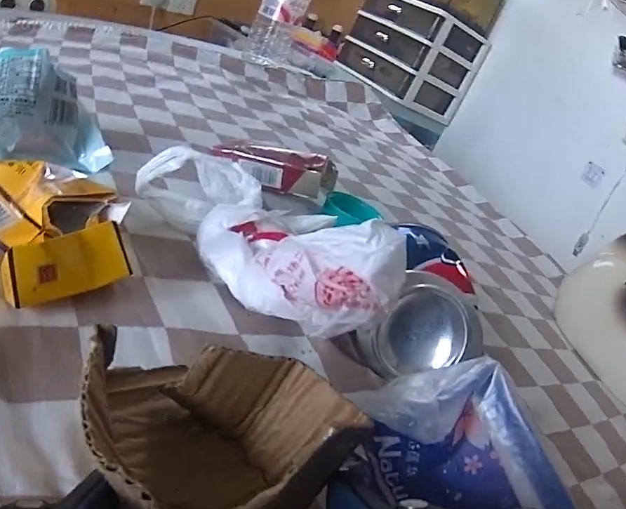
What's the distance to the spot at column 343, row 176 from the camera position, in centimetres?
Roughly 54.9 centimetres from the viewpoint.

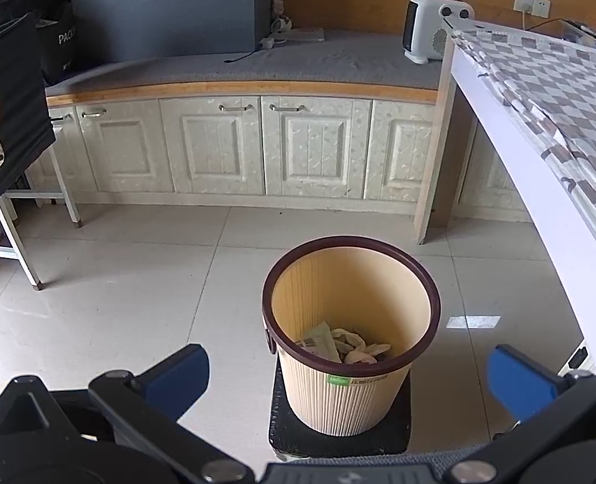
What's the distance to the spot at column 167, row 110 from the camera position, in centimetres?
Roughly 135.4 centimetres from the viewpoint.

